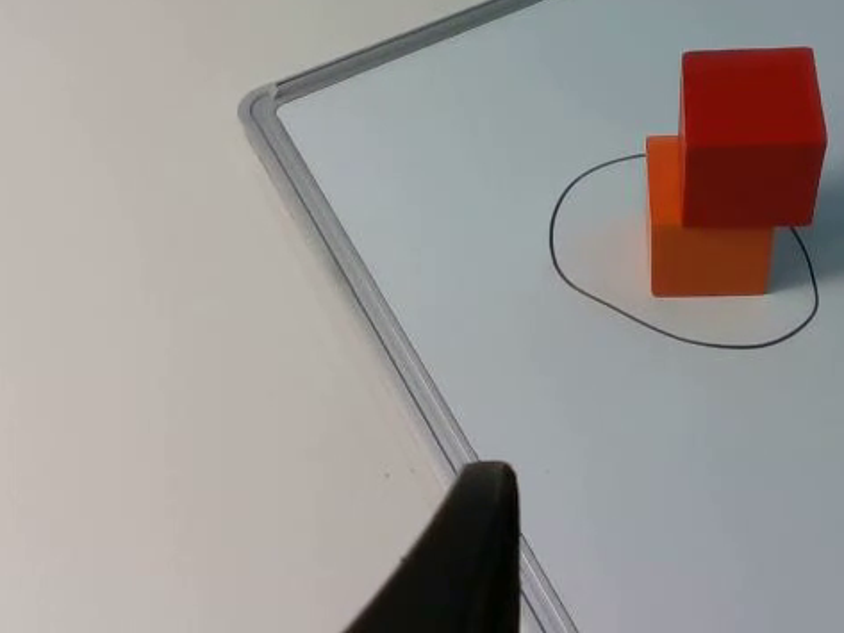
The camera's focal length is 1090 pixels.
<question>Quick one: is the red cube at pixel (752, 123) under 10 cm wide?</question>
<answer>yes</answer>
<question>Tell me the distance from the viewpoint to the orange cube at pixel (696, 263). Roughly is fine.</question>
<answer>45 cm</answer>
